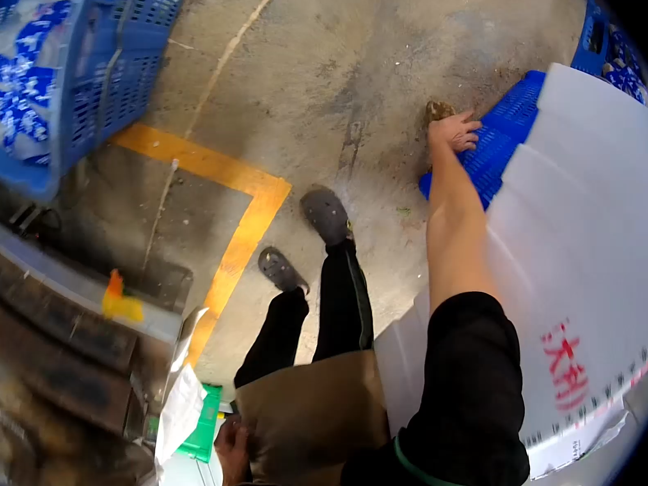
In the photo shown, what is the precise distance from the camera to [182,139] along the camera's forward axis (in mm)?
511

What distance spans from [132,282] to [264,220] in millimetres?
662

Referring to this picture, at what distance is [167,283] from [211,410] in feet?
4.234

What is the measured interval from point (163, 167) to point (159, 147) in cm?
5.7

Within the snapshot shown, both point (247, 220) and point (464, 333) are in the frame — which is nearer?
point (464, 333)

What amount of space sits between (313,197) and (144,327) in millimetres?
532

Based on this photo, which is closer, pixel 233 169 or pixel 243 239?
pixel 233 169

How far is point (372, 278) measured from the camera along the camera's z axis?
94.5cm

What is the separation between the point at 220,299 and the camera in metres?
0.932

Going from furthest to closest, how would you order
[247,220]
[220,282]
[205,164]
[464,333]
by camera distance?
[220,282] > [247,220] > [205,164] > [464,333]

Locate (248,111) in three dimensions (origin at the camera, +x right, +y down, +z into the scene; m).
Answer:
(-0.165, -0.303, 0.506)

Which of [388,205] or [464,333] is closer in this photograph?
[464,333]

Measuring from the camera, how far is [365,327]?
19.17 inches

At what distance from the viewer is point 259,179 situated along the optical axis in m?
0.621

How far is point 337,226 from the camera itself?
2.270ft

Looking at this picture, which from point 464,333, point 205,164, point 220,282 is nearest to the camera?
point 464,333

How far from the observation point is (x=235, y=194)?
2.114 feet

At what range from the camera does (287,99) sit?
49.9cm

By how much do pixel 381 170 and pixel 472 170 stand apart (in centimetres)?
25.1

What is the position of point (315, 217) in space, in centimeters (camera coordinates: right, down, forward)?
(-2.3, -7.0, 68.7)

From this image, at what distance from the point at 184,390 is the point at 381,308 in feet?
2.861

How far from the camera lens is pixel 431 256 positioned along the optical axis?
26.7cm

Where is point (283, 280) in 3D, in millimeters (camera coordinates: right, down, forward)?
(-129, 120, 795)
